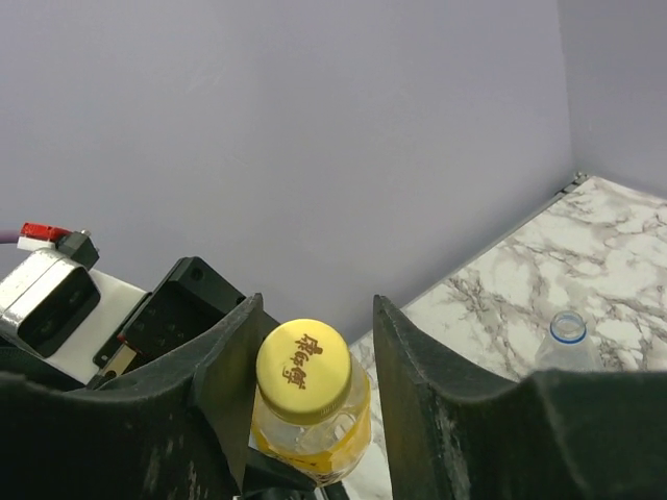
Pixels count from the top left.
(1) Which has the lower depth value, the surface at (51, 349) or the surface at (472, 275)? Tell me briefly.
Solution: The surface at (51, 349) is nearer.
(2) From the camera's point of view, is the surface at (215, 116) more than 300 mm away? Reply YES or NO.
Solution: YES.
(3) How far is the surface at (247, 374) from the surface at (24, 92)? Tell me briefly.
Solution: Best guess: 489 mm.
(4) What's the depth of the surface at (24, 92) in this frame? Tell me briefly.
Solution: I'd estimate 435 mm.
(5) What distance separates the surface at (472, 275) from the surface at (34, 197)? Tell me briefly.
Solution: Straight line: 684 mm.
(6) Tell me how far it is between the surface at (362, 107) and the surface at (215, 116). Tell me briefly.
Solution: 210 mm or so.
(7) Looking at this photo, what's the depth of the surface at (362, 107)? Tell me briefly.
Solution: That's 596 mm.
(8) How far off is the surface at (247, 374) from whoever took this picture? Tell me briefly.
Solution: 119 mm.
